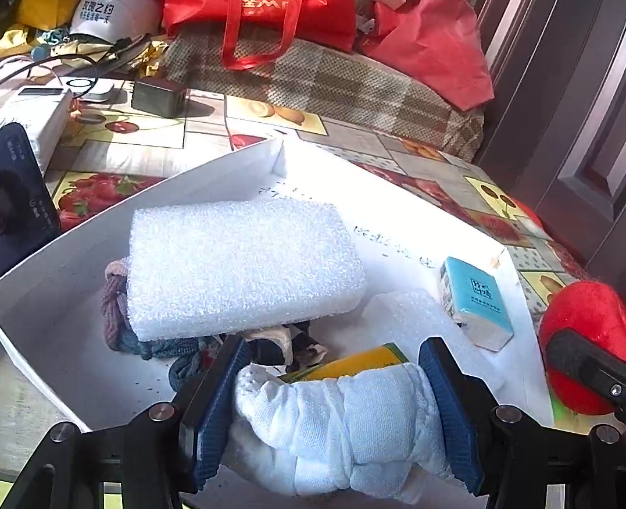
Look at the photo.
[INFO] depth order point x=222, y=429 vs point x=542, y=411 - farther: point x=542, y=411
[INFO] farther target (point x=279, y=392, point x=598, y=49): point x=598, y=49
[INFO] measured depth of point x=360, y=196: 332 mm
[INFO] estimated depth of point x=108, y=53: 536 mm
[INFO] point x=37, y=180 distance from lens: 158 mm
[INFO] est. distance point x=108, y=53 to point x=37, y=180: 570 mm
